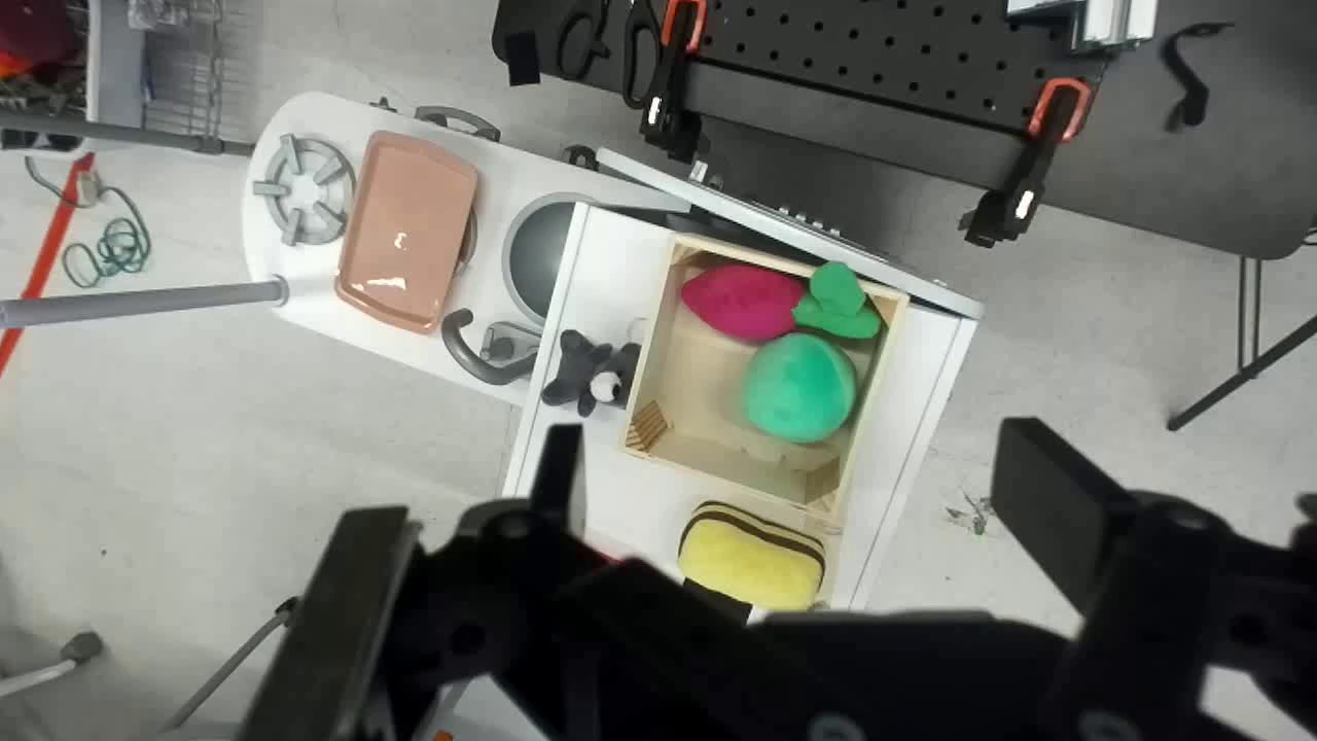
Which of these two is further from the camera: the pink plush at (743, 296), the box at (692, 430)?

The box.

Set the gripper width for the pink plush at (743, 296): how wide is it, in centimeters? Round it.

Approximately 4 cm.

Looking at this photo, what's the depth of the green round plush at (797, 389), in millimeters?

Approximately 411 mm.

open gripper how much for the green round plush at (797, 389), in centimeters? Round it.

Approximately 6 cm.

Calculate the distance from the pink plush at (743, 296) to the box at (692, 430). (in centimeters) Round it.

Approximately 11 cm.

